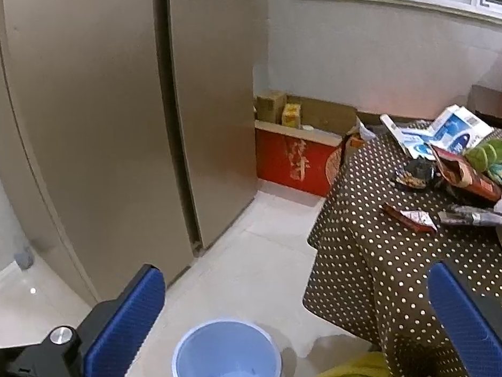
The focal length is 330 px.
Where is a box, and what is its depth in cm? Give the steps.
Pixel: (305, 159)
Opposite edges: (287, 185), (313, 99)
Size in pixels = √((313 - 287)² + (185 - 99)²) = 90 px
Actual size ≈ 45.6 cm
Distance from the camera = focal length · actual size / size in pixels = 330 · 45.6 / 90 = 167.2 cm
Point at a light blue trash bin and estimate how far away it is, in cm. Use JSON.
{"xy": [225, 367], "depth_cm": 80.6}
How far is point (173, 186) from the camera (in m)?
1.023
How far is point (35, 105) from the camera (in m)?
0.521
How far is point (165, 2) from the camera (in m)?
0.786
